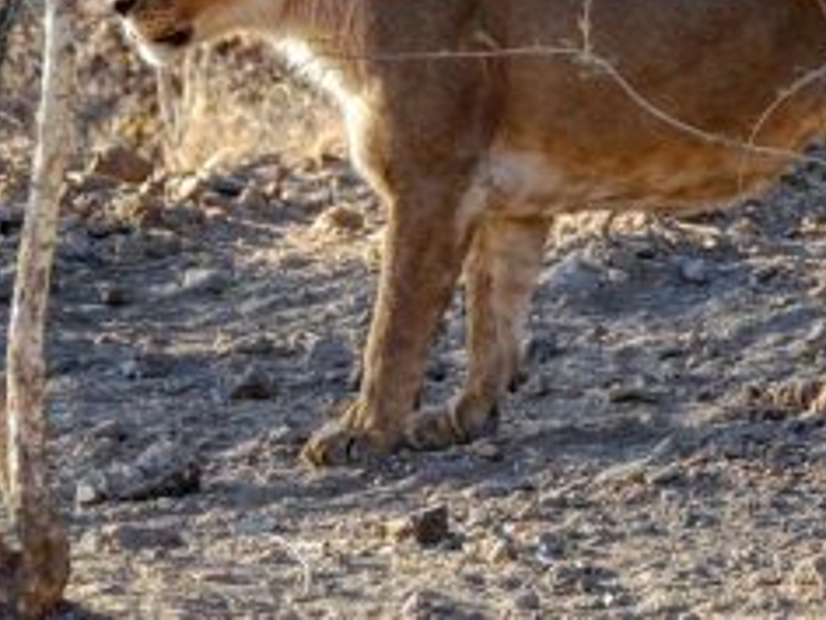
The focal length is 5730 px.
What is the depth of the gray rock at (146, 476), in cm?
1324.5
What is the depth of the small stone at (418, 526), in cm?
1215.4
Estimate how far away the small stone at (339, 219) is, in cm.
1835.8
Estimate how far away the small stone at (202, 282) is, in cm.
1770.0
